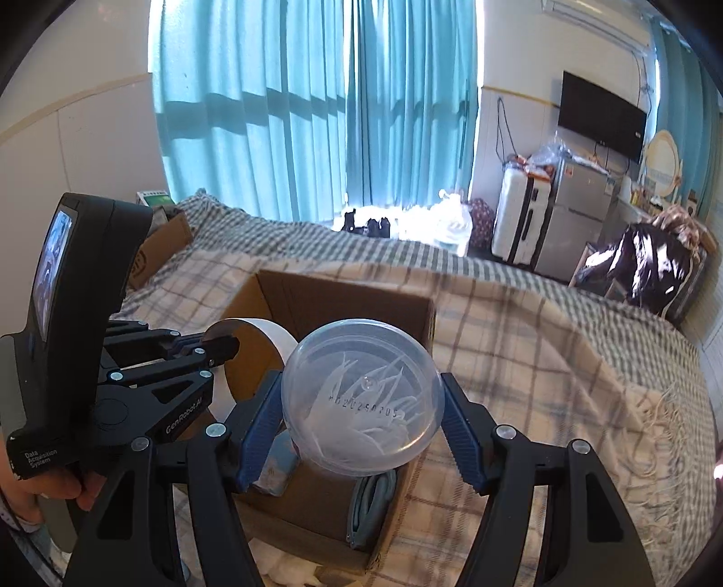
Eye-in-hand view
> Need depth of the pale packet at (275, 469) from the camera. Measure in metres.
Approximately 0.215 meters
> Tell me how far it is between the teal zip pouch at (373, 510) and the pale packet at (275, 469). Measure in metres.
Approximately 0.099 meters
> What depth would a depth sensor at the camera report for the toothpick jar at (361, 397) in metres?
Approximately 0.093 meters
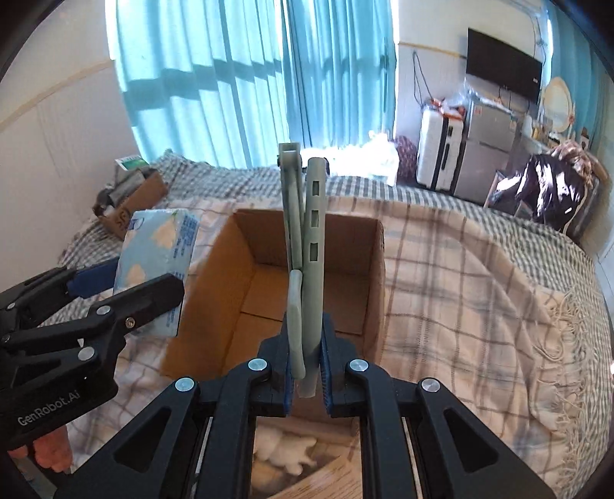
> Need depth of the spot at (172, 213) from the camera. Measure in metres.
Approximately 0.115 meters
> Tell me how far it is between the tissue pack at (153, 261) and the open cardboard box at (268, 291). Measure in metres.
Approximately 0.235 meters
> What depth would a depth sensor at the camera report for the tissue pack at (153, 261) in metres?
Approximately 0.108 meters
